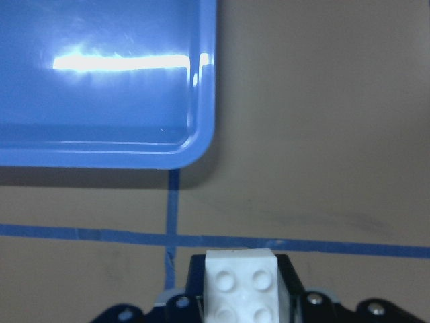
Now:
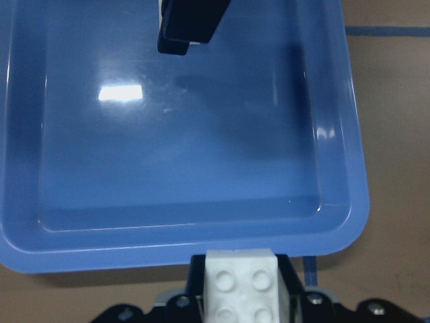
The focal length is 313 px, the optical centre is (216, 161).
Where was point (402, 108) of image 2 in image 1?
[280, 54]
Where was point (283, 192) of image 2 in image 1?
[158, 122]
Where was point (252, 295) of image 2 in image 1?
moved
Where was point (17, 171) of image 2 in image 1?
out of view
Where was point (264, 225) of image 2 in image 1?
[136, 147]
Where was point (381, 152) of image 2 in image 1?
[253, 92]
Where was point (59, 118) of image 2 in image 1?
out of view
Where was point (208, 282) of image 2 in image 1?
moved
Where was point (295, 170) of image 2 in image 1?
[171, 104]
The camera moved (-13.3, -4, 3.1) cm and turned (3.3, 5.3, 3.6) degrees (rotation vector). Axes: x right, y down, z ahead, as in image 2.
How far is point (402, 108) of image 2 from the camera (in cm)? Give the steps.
Match in image 1: (280, 54)
Lens distortion: small
Without the rotation = (280, 54) rotated by (-3.3, -5.3, -3.6) degrees = (243, 72)
Disparity in x = 243 - 402 = -159 px
Pixels from centre = 243 - 216 = 27 px
Depth = (focal length * move right - pixels from centre * move ahead) / disparity = (313 * (-13.3) - 27 * 3.1) / (-159) = (-4162.9 - 83.7) / (-159) = -4246.6 / (-159) = 26.7 cm
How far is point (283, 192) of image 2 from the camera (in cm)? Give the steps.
Match in image 1: (158, 122)
Lens distortion: small
Without the rotation = (158, 122) rotated by (-3.3, -5.3, -3.6) degrees = (126, 144)
Disparity in x = 126 - 283 = -157 px
Pixels from centre = 126 - 216 = -90 px
Depth = (focal length * move right - pixels from centre * move ahead) / disparity = (313 * (-13.3) - (-90) * 3.1) / (-157) = (-4162.9 - (-279)) / (-157) = -3883.9 / (-157) = 24.7 cm
